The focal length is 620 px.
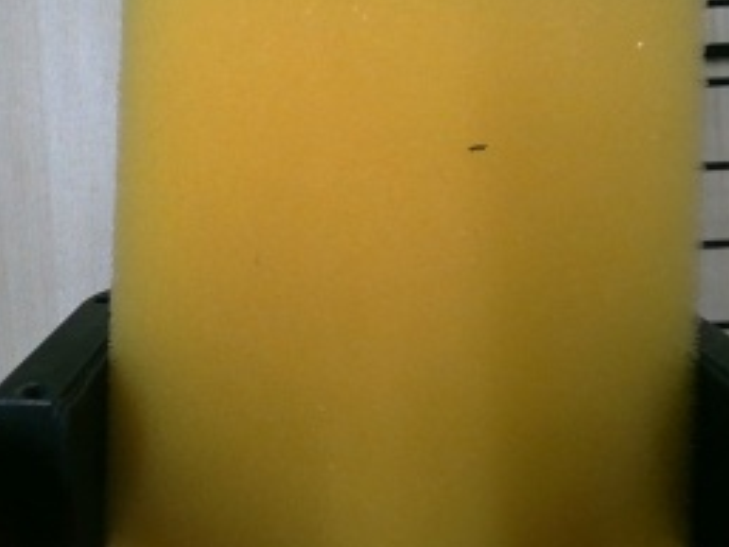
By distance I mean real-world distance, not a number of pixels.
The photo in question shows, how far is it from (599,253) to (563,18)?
0.075ft

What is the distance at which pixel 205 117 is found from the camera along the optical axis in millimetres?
59

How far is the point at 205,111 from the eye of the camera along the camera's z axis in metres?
0.059

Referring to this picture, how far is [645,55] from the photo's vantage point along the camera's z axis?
62mm

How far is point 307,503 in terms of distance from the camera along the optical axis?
60mm

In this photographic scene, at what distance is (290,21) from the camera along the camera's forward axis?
60 millimetres

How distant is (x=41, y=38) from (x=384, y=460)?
157 mm

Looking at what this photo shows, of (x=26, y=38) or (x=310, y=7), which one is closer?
(x=310, y=7)

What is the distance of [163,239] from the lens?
0.060 meters

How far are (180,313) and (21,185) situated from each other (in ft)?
0.417

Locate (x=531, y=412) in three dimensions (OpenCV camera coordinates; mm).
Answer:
(16, 13, 61)

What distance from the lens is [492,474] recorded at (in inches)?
2.38

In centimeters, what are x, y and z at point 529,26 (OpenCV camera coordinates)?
(1.6, -2.4, 6.0)

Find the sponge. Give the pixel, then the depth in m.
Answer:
[407,273], 0.059 m

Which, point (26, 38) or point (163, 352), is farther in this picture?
point (26, 38)

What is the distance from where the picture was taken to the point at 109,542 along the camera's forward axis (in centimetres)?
7.0

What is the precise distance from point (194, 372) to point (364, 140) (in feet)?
0.093
